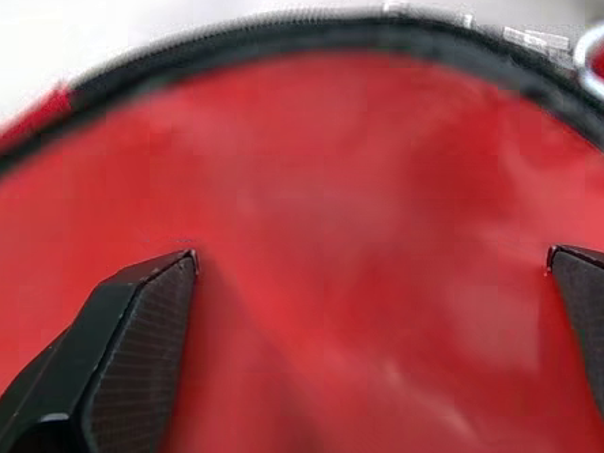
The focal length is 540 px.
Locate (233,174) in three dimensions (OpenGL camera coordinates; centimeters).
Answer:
(-1.4, 1.1, -11.3)

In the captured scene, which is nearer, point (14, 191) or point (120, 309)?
point (120, 309)

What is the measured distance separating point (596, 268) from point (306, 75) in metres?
0.08

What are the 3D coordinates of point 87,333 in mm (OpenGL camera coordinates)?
(-27, -13, -67)

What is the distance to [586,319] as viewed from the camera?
0.288 feet

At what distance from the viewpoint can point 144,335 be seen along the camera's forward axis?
0.07 metres

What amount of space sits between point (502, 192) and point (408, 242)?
2.5 cm

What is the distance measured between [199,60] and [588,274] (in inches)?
4.07

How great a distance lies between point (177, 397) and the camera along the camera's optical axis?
0.09 metres

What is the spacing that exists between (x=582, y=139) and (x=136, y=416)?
0.11m

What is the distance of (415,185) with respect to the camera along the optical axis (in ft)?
0.38

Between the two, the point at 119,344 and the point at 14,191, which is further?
the point at 14,191

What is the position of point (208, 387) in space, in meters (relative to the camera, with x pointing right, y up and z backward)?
(-0.016, -0.028, -0.094)

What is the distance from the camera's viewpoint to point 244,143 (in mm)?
118

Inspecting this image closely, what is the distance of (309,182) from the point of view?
4.48 inches

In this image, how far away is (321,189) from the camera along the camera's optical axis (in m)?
0.11

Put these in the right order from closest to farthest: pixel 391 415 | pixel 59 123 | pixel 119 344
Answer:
1. pixel 119 344
2. pixel 391 415
3. pixel 59 123

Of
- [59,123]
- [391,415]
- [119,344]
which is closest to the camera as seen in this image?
[119,344]

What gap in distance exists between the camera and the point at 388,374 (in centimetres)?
9.5

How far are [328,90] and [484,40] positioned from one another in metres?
0.05

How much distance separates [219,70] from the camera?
13.7 cm

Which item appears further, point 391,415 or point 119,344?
point 391,415
